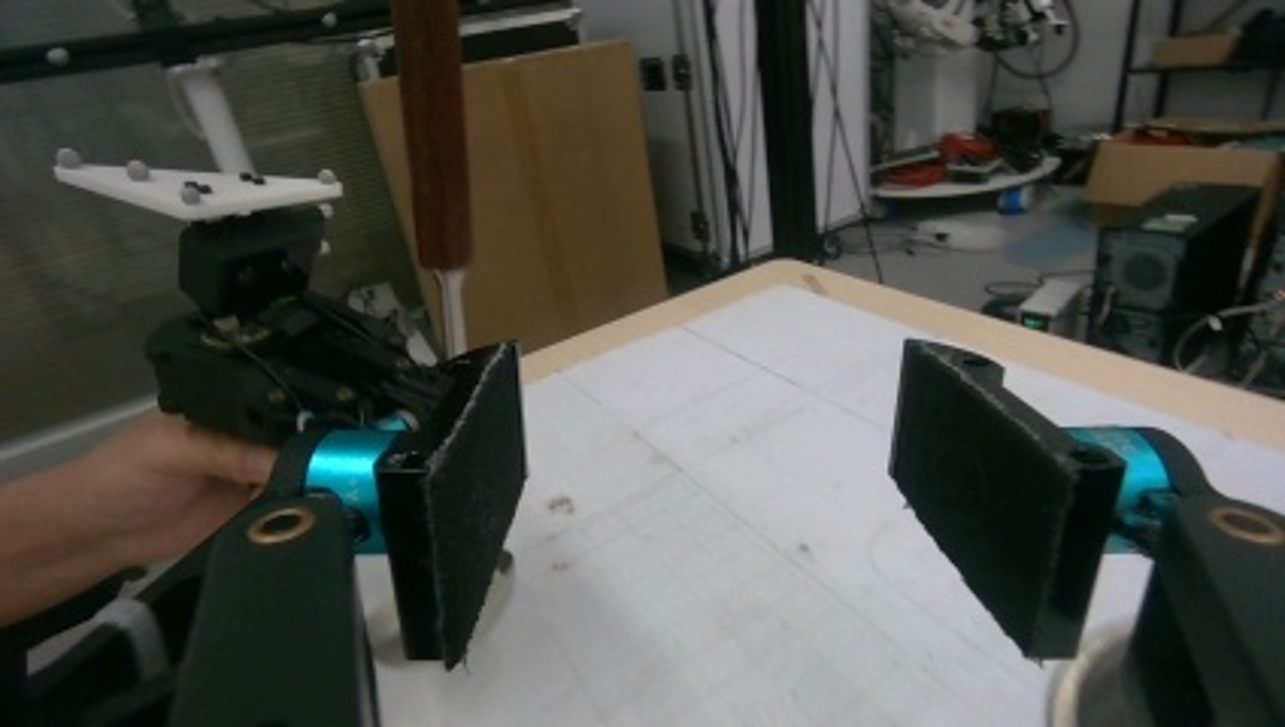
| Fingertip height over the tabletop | 0.203 m |
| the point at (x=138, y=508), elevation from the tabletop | 0.133 m |
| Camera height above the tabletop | 0.259 m |
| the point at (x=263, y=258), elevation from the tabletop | 0.213 m |
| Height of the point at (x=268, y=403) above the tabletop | 0.170 m |
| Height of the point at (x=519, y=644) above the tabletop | 0.000 m |
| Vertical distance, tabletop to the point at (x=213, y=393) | 0.174 m |
